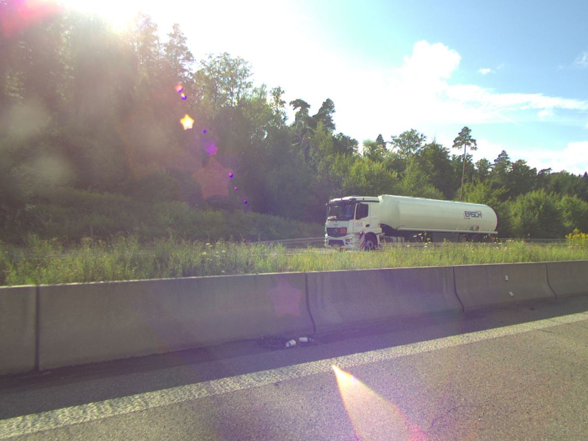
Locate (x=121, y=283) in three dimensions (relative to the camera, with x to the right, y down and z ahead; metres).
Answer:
(-2.02, 0.71, 4.45)

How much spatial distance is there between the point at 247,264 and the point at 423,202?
20689mm

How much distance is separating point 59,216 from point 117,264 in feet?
72.7

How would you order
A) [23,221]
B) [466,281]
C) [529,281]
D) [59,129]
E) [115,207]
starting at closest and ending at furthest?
[466,281]
[529,281]
[23,221]
[115,207]
[59,129]

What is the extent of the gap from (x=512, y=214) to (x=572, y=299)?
52.8m

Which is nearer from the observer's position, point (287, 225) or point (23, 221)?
point (23, 221)

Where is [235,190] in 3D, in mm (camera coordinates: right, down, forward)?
(-6482, -3147, 42839)

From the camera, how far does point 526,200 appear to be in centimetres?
5646

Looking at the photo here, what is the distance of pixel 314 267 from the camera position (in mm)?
6168

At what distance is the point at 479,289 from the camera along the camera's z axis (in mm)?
8309

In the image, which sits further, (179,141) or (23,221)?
(179,141)

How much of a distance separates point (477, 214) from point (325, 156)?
33.6 metres

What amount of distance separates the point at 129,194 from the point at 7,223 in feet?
31.6

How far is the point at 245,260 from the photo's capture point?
608 centimetres

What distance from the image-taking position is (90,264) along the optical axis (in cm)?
459

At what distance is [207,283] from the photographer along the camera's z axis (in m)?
5.02

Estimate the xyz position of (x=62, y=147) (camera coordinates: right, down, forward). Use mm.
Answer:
(-19483, -5922, 31811)

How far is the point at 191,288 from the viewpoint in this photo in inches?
194

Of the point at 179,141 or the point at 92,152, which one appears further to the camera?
the point at 179,141

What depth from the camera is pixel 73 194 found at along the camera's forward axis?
88.6ft

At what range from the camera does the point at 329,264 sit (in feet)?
21.6

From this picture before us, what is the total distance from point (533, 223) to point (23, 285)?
193 feet

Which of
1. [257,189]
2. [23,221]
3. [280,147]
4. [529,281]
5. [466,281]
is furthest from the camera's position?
[257,189]
